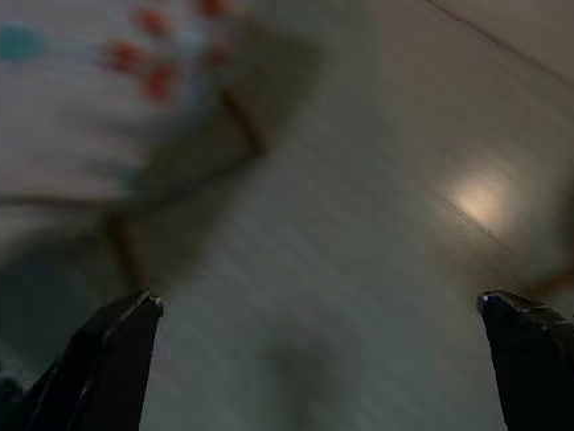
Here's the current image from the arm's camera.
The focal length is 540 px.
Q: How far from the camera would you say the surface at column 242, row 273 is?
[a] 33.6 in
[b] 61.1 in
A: a
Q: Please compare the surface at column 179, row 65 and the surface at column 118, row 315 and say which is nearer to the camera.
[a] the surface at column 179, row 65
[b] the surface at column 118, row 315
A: b
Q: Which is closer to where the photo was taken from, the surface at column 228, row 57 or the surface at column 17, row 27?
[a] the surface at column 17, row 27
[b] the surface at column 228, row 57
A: a
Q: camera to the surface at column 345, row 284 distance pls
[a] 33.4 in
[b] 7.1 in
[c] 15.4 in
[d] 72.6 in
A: a
